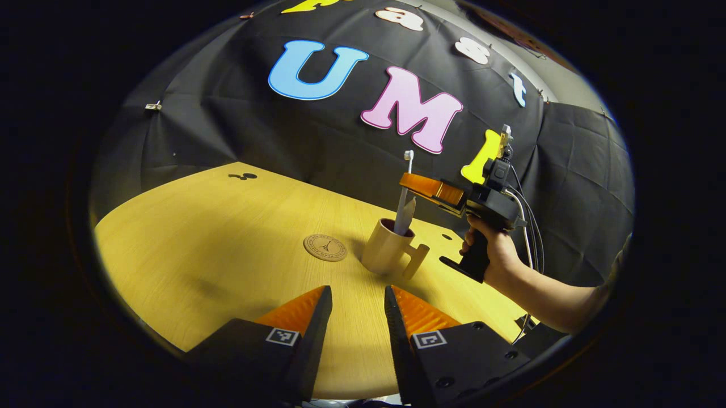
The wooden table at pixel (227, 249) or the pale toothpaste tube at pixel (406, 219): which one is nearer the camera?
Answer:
the wooden table
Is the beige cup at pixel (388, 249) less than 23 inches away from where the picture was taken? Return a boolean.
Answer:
true
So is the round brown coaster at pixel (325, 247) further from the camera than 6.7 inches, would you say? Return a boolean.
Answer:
true
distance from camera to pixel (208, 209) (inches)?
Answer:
10.9 inches
